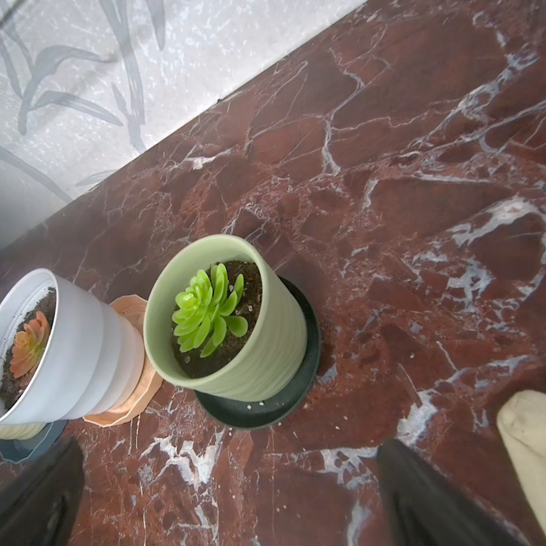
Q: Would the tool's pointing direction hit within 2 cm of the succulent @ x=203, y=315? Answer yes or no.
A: no
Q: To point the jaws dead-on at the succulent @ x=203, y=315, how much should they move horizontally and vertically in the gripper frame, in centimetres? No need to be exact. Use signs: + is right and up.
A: -2, -3
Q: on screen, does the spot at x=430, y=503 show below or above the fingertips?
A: below
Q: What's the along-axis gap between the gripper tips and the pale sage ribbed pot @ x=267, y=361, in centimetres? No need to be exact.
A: 9
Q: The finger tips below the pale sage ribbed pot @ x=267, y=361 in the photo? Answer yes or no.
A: yes
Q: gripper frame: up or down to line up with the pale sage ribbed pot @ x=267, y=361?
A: down
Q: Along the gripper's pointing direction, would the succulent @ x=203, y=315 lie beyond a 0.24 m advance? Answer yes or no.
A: no
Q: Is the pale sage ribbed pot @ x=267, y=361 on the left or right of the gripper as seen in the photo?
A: right
